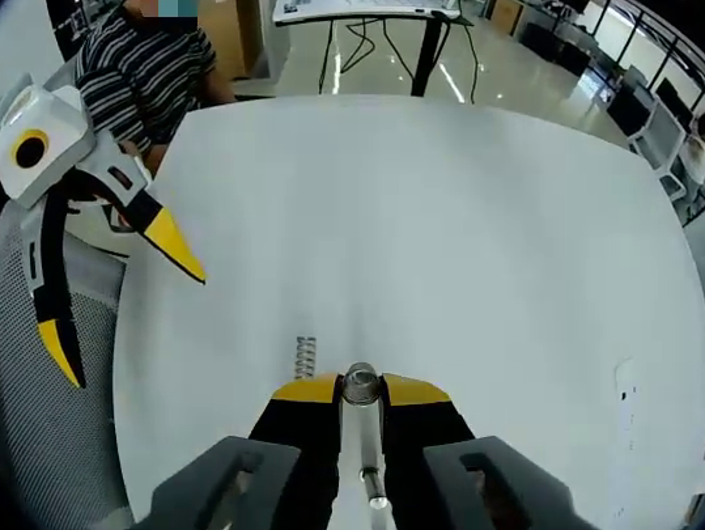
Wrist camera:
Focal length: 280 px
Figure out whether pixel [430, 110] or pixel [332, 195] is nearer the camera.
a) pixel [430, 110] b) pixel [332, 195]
b
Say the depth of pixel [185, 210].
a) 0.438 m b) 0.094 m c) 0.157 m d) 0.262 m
d
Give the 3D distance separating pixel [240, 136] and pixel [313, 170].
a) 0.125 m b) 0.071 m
a
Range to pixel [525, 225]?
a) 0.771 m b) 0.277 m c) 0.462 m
b
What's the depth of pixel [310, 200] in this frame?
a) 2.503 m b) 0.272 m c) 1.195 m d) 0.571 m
b
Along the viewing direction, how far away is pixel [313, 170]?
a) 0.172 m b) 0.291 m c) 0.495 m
b
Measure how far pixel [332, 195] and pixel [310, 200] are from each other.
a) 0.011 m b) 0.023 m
b
